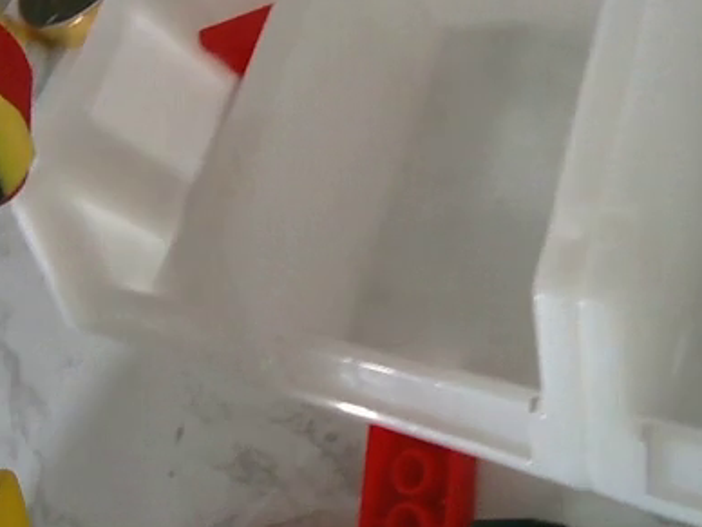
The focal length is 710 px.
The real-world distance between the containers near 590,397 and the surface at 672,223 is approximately 0.057 meters.
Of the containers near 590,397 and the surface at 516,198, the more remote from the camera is the surface at 516,198.
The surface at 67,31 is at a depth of 0.468 meters.
